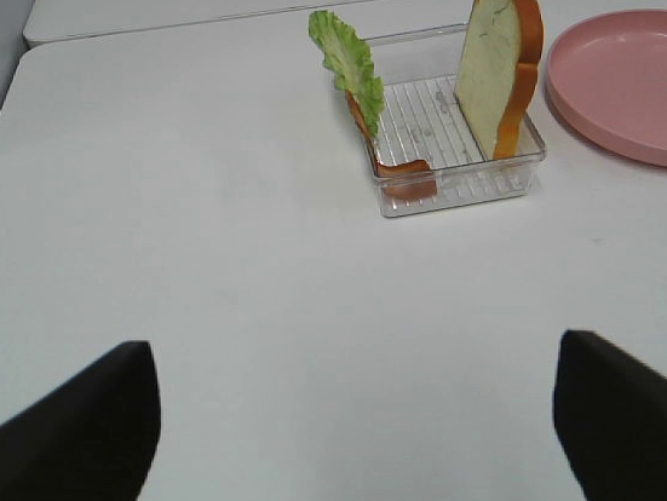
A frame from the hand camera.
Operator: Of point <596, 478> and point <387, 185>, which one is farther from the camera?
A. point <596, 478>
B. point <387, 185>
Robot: B
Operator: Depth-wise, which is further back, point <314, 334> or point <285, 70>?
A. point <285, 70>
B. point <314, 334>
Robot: A
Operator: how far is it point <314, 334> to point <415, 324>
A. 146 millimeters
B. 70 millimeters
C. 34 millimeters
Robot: B
